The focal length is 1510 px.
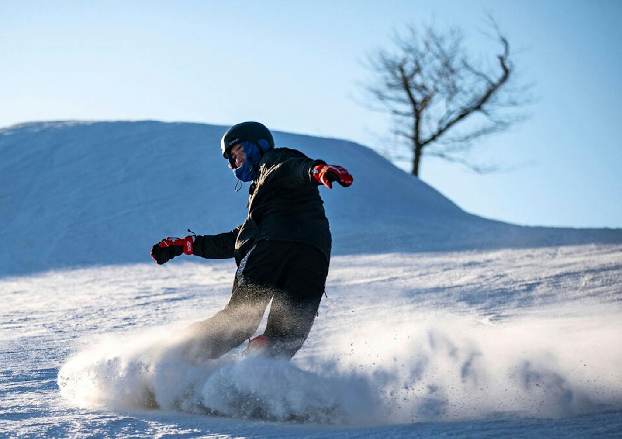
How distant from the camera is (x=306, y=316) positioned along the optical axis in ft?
22.2

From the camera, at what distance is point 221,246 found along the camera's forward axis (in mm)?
7836

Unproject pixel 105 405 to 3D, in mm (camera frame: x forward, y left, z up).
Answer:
(6977, 951, -857)

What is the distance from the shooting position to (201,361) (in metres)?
6.75

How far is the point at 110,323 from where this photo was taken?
13437mm

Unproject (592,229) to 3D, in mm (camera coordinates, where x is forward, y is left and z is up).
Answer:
(27766, -5174, -177)

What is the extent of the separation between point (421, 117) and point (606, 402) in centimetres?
5097

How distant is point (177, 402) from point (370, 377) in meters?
0.87

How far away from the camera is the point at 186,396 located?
261 inches

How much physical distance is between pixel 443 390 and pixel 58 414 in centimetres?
172

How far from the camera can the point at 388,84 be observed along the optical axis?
58281 millimetres

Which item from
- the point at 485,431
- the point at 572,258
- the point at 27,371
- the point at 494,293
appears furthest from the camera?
the point at 572,258

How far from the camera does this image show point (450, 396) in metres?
6.72

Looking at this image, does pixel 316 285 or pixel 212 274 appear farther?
pixel 212 274

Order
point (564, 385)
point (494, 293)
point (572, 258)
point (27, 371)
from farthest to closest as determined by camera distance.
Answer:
point (572, 258) > point (494, 293) > point (27, 371) > point (564, 385)

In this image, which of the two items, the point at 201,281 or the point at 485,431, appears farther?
the point at 201,281

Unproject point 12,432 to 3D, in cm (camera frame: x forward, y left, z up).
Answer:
(584, 115, -82)

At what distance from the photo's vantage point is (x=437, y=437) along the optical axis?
5.51 meters

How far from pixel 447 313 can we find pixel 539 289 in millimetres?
2360

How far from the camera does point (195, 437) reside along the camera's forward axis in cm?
566

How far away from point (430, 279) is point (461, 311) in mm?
4369

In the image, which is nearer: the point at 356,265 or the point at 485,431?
the point at 485,431

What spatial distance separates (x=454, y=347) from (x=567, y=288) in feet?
24.2
